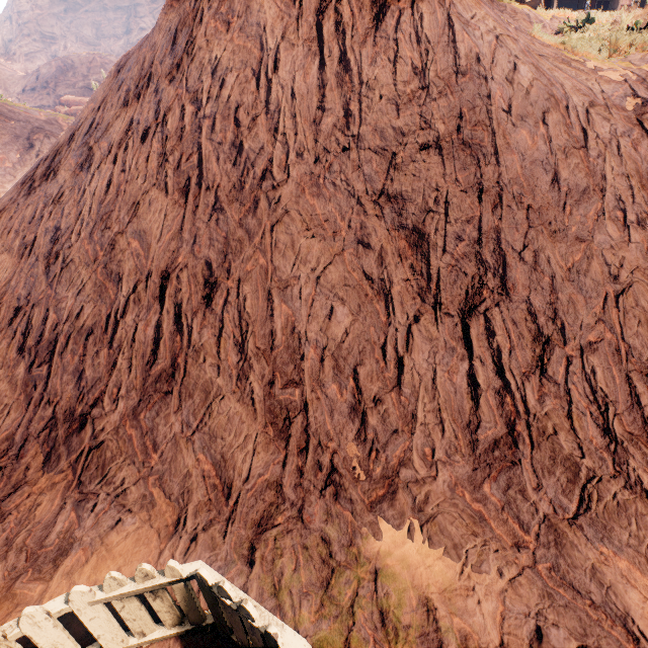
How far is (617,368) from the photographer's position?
12.1ft

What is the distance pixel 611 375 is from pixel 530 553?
2.15 m

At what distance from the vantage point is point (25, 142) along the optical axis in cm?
2294

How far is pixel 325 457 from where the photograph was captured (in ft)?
12.5

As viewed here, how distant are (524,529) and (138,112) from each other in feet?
29.6

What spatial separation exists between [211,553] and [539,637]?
2.99 metres

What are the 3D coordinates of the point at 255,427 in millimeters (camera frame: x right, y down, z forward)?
(-848, 1288, 4020)

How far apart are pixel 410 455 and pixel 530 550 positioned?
4.30ft

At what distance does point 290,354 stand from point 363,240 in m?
1.78

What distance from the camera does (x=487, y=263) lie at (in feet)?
13.1

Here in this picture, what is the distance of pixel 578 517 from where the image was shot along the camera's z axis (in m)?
3.17

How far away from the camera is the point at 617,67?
202 inches

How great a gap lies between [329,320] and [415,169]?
2.26 metres

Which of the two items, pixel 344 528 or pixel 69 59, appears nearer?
pixel 344 528

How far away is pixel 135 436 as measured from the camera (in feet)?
13.9

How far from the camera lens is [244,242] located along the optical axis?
15.1 ft

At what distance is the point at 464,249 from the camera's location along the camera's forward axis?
4.07m

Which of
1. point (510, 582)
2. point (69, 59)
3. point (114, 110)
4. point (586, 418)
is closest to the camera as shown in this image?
point (510, 582)

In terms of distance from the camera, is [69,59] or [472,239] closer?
[472,239]

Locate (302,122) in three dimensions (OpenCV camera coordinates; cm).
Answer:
(-31, -288, 461)

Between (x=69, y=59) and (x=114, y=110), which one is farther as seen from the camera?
(x=69, y=59)

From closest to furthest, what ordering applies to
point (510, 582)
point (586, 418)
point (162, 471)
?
point (510, 582)
point (586, 418)
point (162, 471)

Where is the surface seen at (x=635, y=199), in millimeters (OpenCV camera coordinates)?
(3808, -1517, 3963)
